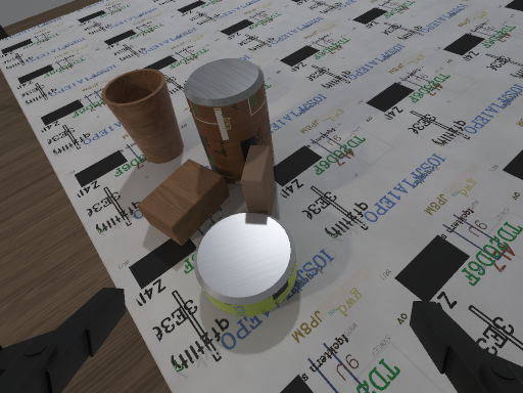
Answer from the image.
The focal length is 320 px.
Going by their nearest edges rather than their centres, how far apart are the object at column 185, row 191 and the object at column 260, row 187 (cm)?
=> about 3 cm
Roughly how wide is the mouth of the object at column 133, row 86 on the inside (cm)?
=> about 6 cm
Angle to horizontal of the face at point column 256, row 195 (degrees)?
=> about 90 degrees
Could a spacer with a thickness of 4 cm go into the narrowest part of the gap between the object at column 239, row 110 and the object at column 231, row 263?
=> yes
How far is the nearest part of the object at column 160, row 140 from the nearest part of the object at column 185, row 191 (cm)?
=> about 5 cm
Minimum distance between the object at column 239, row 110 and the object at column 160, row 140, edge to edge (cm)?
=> about 4 cm
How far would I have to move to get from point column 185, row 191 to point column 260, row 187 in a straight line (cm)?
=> about 8 cm
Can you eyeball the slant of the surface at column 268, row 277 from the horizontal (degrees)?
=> about 0 degrees
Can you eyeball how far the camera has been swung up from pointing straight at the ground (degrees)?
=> about 39 degrees
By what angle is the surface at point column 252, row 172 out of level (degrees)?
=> about 0 degrees
